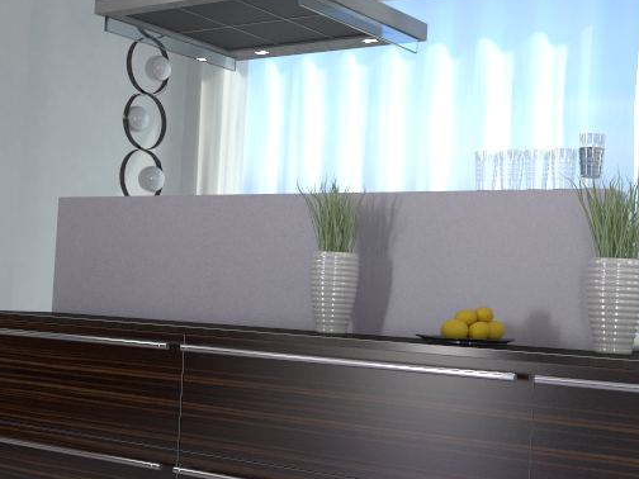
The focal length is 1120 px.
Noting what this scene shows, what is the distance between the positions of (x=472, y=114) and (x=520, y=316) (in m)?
3.59

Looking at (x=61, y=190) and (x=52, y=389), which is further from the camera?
(x=61, y=190)

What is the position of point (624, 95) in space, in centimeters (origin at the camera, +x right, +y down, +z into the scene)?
(165, -78, 615)

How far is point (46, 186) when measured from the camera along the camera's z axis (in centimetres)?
698

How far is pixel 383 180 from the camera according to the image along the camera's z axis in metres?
7.01

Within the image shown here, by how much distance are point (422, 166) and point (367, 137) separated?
16.8 inches

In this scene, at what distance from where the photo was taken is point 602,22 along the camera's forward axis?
626 cm

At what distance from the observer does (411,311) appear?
3.42 meters

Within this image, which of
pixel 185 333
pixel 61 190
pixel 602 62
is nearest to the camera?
pixel 185 333

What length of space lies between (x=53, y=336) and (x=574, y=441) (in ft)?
5.64

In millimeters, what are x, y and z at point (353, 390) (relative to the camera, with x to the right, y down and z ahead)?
(88, 400, 2966)

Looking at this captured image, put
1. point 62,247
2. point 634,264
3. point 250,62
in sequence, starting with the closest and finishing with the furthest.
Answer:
1. point 634,264
2. point 62,247
3. point 250,62

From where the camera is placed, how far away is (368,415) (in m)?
2.93

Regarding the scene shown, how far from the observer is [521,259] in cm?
324

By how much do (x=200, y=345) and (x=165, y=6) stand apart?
5.10 feet

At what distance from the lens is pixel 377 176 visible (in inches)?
277

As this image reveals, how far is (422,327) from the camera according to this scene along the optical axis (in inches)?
134

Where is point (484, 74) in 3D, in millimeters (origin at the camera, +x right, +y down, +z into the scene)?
(976, -977, 6683)

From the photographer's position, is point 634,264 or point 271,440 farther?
point 271,440

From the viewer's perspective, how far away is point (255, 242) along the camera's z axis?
378 cm

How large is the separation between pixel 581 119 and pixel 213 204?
308 centimetres

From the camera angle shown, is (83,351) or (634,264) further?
(83,351)

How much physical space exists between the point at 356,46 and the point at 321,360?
6.92 ft
